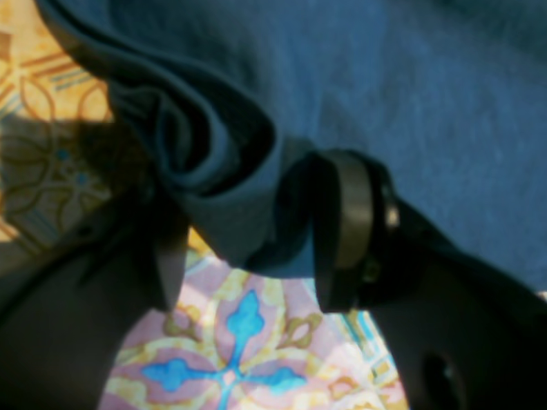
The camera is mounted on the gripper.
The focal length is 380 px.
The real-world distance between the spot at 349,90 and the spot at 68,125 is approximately 0.08 metres.
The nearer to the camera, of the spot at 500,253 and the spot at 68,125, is the spot at 68,125.
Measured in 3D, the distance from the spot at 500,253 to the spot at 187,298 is 0.11 metres.
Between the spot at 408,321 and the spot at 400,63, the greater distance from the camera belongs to the spot at 400,63.
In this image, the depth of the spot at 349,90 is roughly 0.11 metres.
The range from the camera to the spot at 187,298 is 0.12 metres.
